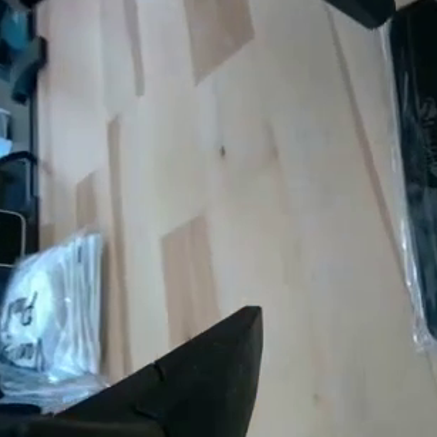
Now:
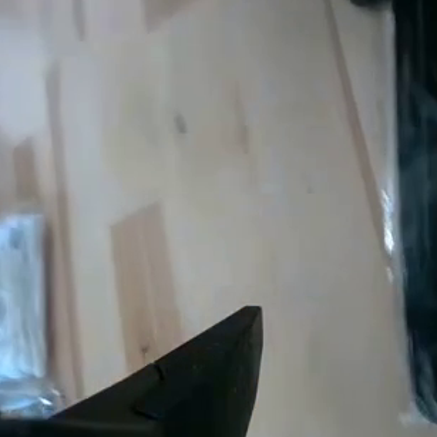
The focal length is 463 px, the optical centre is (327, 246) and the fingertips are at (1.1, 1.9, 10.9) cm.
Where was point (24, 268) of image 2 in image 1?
[85, 278]
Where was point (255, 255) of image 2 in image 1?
[283, 250]
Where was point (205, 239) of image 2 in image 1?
[241, 241]
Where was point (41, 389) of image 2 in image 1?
[96, 384]
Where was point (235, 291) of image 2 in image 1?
[266, 280]
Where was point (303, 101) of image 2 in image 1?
[321, 122]
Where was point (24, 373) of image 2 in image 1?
[82, 370]
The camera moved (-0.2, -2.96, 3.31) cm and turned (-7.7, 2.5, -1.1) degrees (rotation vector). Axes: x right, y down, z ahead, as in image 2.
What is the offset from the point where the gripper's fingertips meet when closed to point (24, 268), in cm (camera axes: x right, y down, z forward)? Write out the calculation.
Same point in image 1: (85, 278)
Lens distortion: small
Corrected for the turn = (85, 278) rotated by (7.7, -2.5, 1.1) degrees = (59, 211)
Parallax in y = 211 - 268 = -57 px
Pixels from centre = 211 - 246 = -35 px
Depth = (focal length × move down - pixels from centre × move ahead) / parallax = (463 × (-2.96) - (-35) × 3.31) / (-57) = (-1370.48 - (-115.85)) / (-57) = -1254.63 / (-57) = 22.0 cm
Right of the camera ≈ -14.6 cm
Down from the camera ≈ 1.0 cm
Offset = (right, down, depth) - fingertips = (-14.6, 1.0, 22.0) - (1.1, 1.9, 10.9) = (-15.7, -0.9, 11.1) cm
Is that point where the fingertips would close? no
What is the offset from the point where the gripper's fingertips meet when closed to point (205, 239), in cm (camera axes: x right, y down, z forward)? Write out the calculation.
Same point in image 1: (241, 241)
Lens distortion: small
Corrected for the turn = (241, 241) rotated by (7.7, -2.5, 1.1) degrees = (220, 176)
Parallax in y = 176 - 239 = -63 px
Pixels from centre = 176 - 246 = -70 px
Depth = (focal length × move down - pixels from centre × move ahead) / parallax = (463 × (-2.96) - (-70) × 3.31) / (-63) = (-1370.48 - (-231.7)) / (-63) = -1138.78 / (-63) = 18.1 cm
Right of the camera = (x - centre x) × depth / focal length = (205 - 327) × 18.1 / 463 = -4.8 cm
Down from the camera = (y - centre y) × depth / focal length = (239 - 246) × 18.1 / 463 = -0.3 cm
Offset = (right, down, depth) - fingertips = (-4.8, -0.3, 18.1) - (1.1, 1.9, 10.9) = (-5.9, -2.2, 7.2) cm
Is that point where the fingertips would close? no
